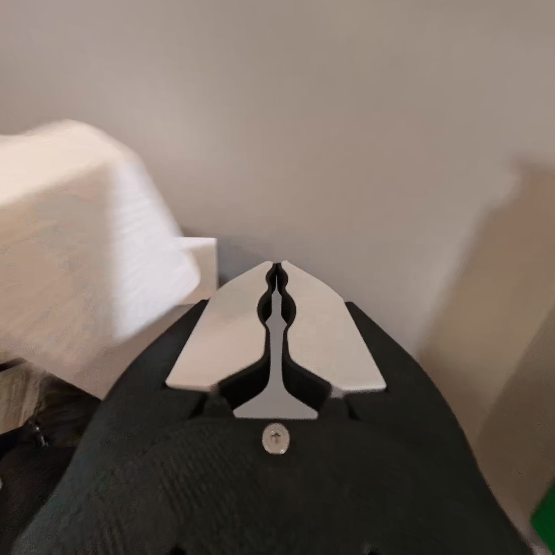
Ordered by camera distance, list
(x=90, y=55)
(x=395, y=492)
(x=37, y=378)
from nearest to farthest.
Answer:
(x=395, y=492) → (x=90, y=55) → (x=37, y=378)

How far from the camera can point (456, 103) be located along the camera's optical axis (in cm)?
16.9

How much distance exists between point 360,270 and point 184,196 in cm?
17.2

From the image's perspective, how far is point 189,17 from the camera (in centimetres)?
19.4

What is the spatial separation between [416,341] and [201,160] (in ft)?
0.799

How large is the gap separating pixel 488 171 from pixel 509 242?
0.055 metres

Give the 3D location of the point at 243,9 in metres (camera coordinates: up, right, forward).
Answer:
(0.214, -0.027, 0.186)

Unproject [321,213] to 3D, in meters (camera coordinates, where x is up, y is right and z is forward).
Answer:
(0.054, 0.037, 0.196)

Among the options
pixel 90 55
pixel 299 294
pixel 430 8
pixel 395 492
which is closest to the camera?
pixel 395 492

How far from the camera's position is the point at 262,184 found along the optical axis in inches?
7.94

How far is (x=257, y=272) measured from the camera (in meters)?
0.117

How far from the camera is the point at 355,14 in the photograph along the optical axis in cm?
17.3

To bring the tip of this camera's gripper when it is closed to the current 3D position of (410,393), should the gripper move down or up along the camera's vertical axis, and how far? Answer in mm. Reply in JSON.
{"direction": "down", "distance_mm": 39}

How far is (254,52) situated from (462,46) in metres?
0.153

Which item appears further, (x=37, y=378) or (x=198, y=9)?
(x=37, y=378)

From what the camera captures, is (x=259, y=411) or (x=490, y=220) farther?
(x=259, y=411)

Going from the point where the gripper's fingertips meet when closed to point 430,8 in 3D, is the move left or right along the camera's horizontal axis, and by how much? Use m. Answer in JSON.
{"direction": "right", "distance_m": 0.109}

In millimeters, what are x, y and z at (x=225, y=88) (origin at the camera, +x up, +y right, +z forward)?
(160, -44, 197)

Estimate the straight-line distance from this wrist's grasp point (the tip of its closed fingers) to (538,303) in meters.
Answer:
0.202

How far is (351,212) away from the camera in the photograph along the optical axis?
0.192m

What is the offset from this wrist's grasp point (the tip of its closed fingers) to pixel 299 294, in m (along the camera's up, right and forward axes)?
(-0.014, 0.010, -0.044)

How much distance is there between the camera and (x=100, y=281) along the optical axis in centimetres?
8.3

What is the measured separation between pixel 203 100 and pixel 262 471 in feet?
0.833

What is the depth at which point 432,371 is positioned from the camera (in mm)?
196

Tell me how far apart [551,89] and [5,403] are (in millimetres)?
2007

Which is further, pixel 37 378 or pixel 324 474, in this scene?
pixel 37 378

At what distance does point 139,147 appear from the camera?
0.217 meters
